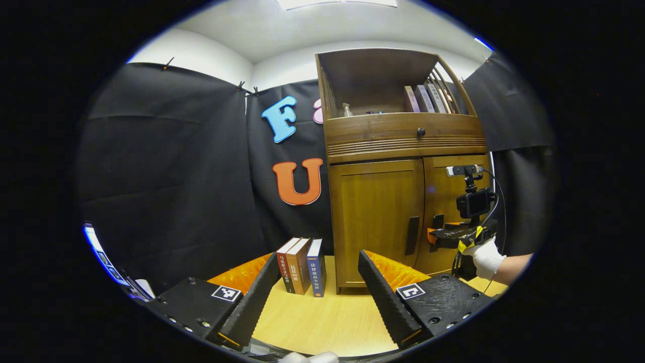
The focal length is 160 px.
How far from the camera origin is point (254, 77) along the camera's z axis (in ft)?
3.927

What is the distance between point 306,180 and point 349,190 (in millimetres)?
513

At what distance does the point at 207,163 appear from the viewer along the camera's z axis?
2.185 feet

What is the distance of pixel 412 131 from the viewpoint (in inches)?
14.83

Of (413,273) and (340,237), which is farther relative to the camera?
(340,237)

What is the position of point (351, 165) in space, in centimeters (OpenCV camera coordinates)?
(8.8, -5.5, 42.9)

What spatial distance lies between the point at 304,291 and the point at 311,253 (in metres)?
0.256

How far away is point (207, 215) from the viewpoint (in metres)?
0.638

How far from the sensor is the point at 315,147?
90.2 cm

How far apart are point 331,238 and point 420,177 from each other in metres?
0.696

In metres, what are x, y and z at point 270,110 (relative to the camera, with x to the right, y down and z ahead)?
(-0.320, -0.549, 0.929)

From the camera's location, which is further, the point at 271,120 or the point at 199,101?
the point at 271,120

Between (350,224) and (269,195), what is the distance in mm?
662

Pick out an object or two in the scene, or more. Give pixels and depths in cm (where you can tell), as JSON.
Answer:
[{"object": "shoe cabinet", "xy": [403, 150], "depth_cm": 38.9}, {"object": "dark knob", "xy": [421, 132], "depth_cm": 35.3}, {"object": "light wooden table", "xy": [322, 322]}, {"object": "dark vertical handle", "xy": [412, 235], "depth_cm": 38.9}]

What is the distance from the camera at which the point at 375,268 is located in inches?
4.17

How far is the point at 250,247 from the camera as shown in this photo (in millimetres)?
838

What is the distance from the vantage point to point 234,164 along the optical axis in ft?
2.693

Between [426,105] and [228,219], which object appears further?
[228,219]
